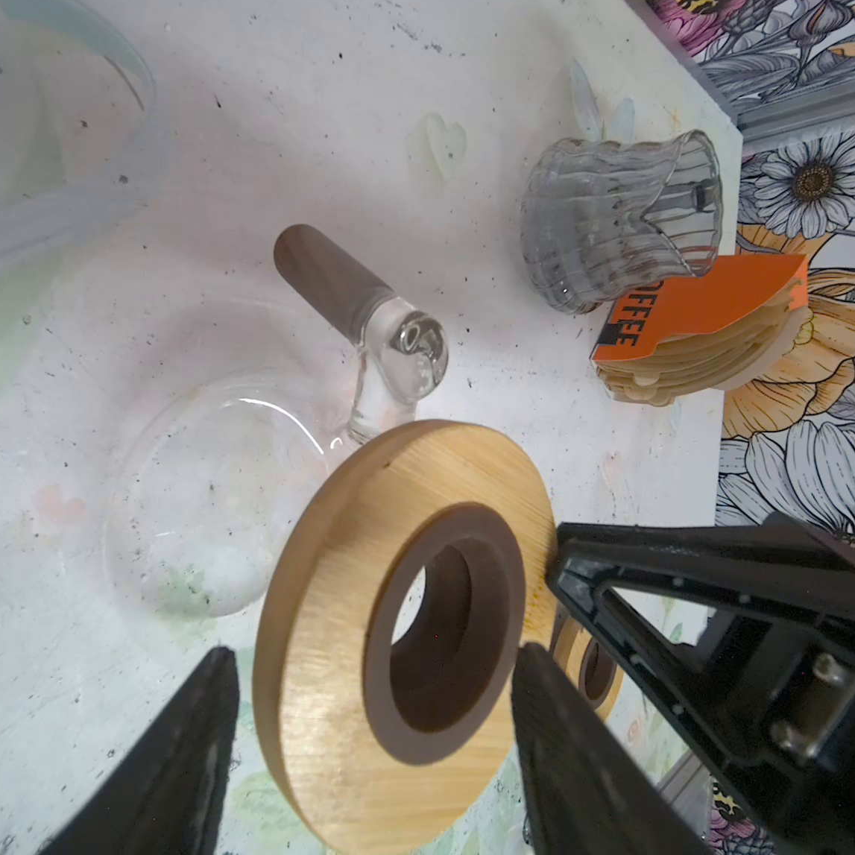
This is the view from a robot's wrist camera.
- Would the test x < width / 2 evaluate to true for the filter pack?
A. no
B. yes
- A.
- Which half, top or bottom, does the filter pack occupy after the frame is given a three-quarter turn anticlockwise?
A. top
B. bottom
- B.
